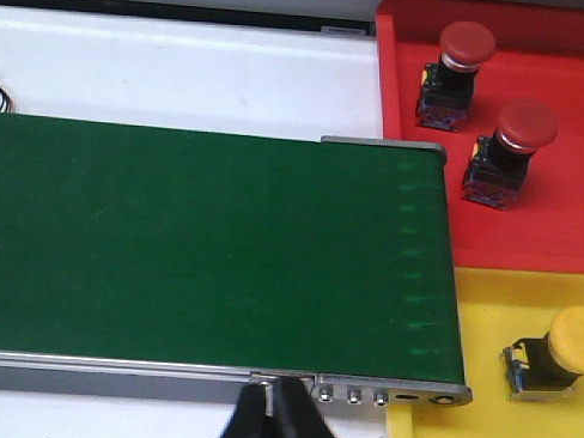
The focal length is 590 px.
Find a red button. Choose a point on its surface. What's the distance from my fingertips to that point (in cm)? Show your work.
Where the fingertips would meet: pixel (284, 428), depth ≈ 11.7 cm
Red button: pixel (468, 41), depth ≈ 40.2 cm
Forward = object depth - fingertip depth = 40.2 - 11.7 = 28.5 cm
Right of the fingertips ≈ 13.2 cm
Down from the fingertips ≈ -18.4 cm
Total distance = sqrt(forward^2 + right^2 + down^2) = sqrt(28.5^2 + 13.2^2 + (-18.4)^2) = 36.4 cm
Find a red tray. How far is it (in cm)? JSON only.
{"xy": [582, 214], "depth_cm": 43.4}
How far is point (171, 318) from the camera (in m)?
0.307
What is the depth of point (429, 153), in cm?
36.8
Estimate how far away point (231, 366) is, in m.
0.297
